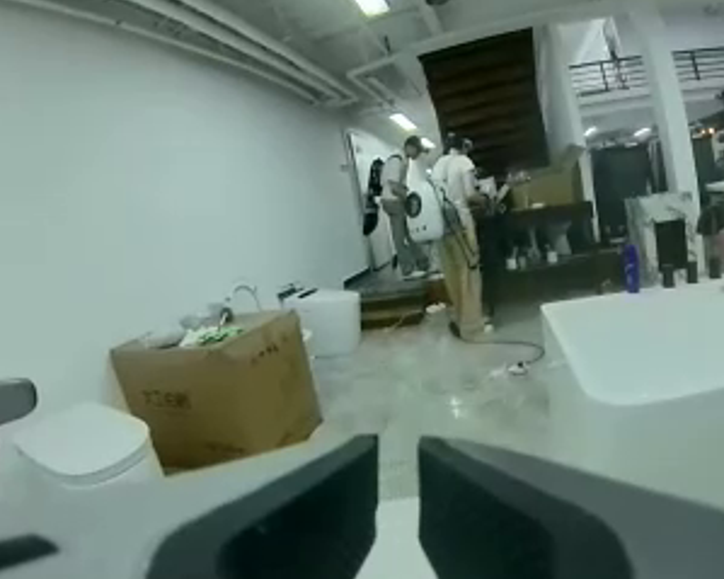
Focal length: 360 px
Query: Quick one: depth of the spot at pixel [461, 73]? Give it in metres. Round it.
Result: That's 3.75 metres.
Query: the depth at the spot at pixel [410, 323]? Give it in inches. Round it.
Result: The spot at pixel [410, 323] sits about 132 inches away.
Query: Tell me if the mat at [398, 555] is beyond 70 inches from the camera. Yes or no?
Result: no
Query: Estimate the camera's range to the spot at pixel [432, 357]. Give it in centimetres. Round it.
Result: About 248 centimetres.
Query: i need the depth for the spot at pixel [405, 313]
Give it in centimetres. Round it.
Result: 339 centimetres, roughly.
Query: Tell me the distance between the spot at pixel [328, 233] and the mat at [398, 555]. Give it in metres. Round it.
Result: Just about 3.39 metres.
